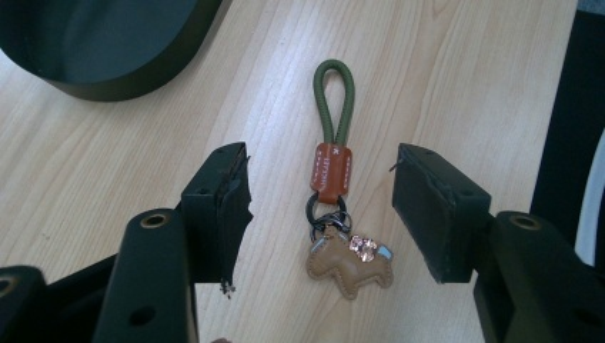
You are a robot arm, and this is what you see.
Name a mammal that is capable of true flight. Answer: A bat is a mammal capable of true flight.
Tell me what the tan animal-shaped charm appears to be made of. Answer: It appears to be made of stitched leather.
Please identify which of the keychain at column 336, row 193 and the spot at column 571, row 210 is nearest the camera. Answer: The keychain at column 336, row 193.
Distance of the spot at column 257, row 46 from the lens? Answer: 242 millimeters.
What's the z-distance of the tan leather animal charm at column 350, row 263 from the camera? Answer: 198 millimeters.
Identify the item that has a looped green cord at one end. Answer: It is a keychain.
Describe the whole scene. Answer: A keychain with a green cord loop, a brown tab and a tan animal-shaped charm lies on a light wood-grain surface. Two black gripper fingers reach in from either side of it. Part of a dark, round-cornered container is visible at the upper left.
